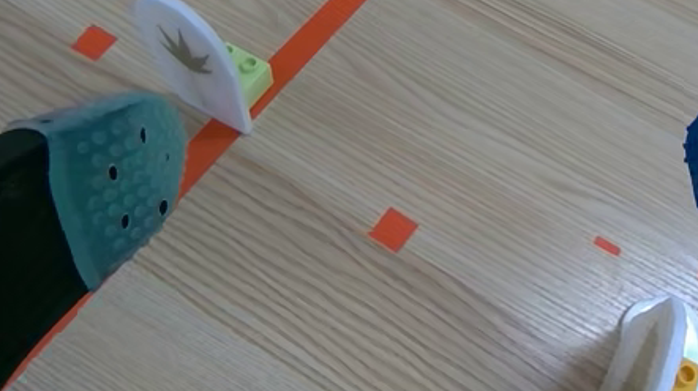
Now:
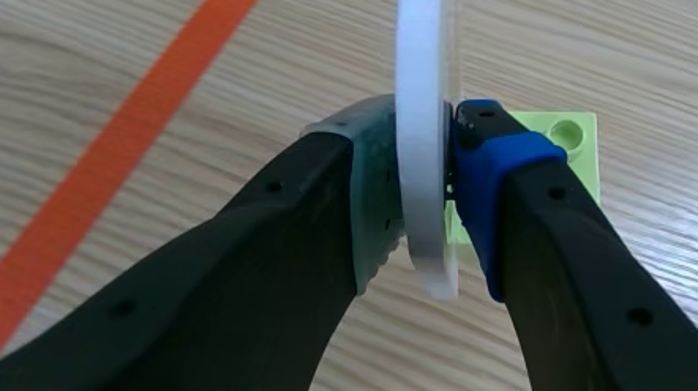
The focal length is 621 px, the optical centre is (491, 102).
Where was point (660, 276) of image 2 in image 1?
[518, 311]
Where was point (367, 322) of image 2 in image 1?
[326, 308]
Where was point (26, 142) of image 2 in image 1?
hidden
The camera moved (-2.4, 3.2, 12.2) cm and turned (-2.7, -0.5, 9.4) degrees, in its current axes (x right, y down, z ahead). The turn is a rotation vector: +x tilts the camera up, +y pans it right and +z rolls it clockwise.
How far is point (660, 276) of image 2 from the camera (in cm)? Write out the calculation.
Match in image 1: (518, 311)
Lens distortion: small
Corrected for the turn = (518, 311) rotated by (2.7, 0.5, -9.4) degrees = (554, 272)
Disparity in x = 554 - 660 = -106 px
Pixels from centre = 554 - 491 = 63 px
Depth = (focal length * move right - pixels from centre * move ahead) / disparity = (621 * (-2.4) - 63 * 12.2) / (-106) = (-1490.4 - 768.6) / (-106) = -2259 / (-106) = 21.3 cm
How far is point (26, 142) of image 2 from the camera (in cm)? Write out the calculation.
Match in image 1: hidden, so can't triangulate
Depth: about 21.9 cm
